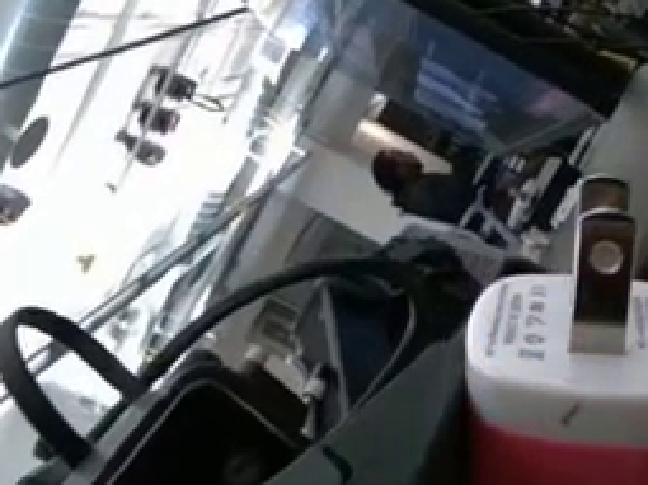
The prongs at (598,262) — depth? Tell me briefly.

The depth of the prongs at (598,262) is 8 centimetres.

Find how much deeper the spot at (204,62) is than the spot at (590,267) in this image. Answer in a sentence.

From the viewpoint, the spot at (204,62) is farther than the spot at (590,267) by approximately 490 centimetres.

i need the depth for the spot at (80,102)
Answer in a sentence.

From the viewpoint of this photo, the spot at (80,102) is 437 centimetres away.

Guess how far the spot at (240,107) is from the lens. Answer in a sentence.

Looking through the camera, the spot at (240,107) is about 504 centimetres away.

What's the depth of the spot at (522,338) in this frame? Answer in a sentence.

From the lens, the spot at (522,338) is about 9 centimetres away.

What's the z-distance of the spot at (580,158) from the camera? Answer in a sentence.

The camera sees the spot at (580,158) at a depth of 125 centimetres.

